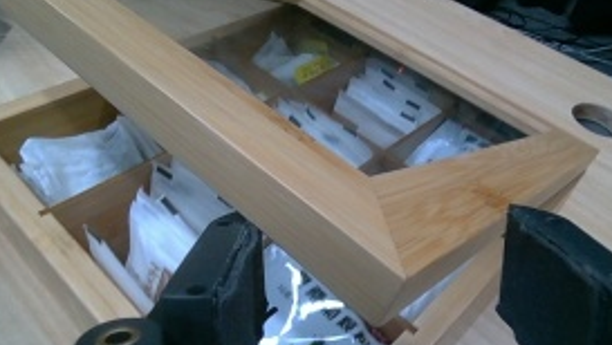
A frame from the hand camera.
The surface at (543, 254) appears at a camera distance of 3.1 inches.
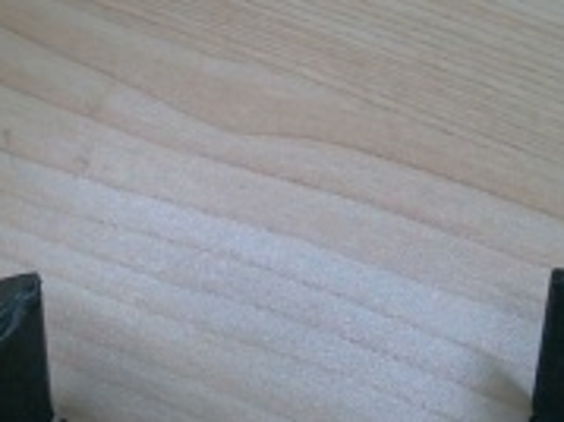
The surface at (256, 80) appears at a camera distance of 5.5 inches.
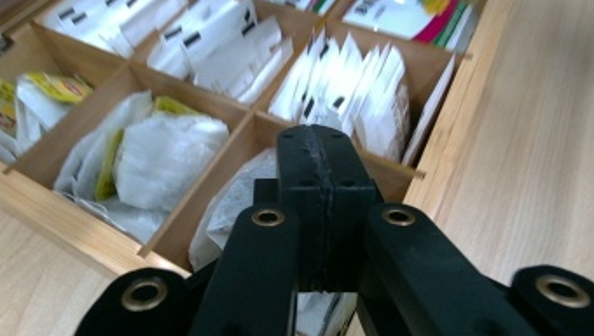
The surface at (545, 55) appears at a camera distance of 11.0 inches.
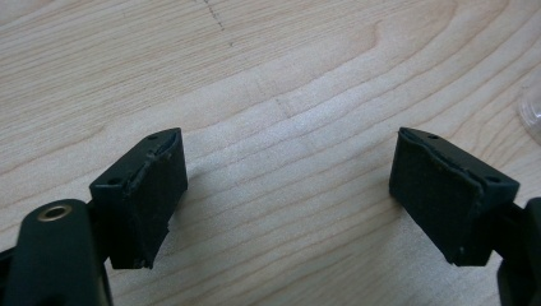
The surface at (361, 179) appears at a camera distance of 4.1 inches.
